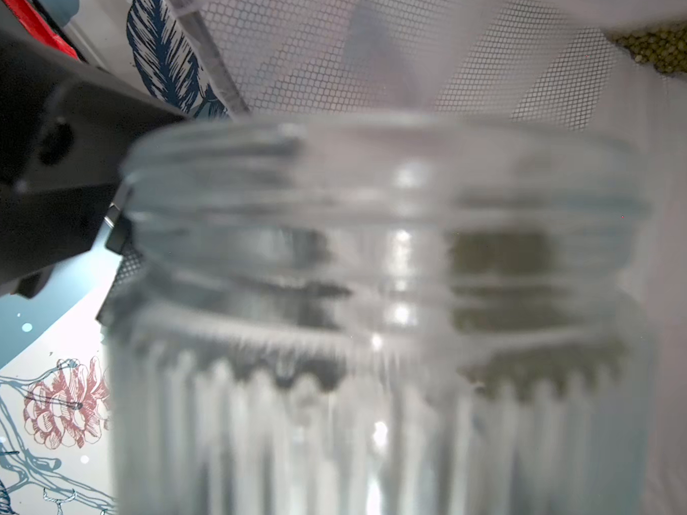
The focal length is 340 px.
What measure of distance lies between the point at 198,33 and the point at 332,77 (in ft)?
0.212

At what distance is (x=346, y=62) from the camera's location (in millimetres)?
173

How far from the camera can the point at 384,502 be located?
0.227ft

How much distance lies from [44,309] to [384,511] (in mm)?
543

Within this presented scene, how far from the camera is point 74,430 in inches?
18.33

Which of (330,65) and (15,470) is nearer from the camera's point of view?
(330,65)

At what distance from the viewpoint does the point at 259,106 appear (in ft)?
0.572

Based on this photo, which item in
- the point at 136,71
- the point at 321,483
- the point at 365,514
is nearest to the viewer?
the point at 321,483

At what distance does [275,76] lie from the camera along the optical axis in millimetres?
165

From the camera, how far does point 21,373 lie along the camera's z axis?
0.448 meters

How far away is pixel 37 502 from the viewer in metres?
0.462

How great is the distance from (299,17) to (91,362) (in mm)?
500

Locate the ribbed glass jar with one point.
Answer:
(377, 380)

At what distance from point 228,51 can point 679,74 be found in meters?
0.266

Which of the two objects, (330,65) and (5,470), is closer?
(330,65)

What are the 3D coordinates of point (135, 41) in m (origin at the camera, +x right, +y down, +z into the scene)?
(-0.262, -0.256, 0.440)

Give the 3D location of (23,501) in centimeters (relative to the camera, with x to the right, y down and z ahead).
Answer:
(-41.6, 29.8, 45.9)

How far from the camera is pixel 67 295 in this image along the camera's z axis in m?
0.452
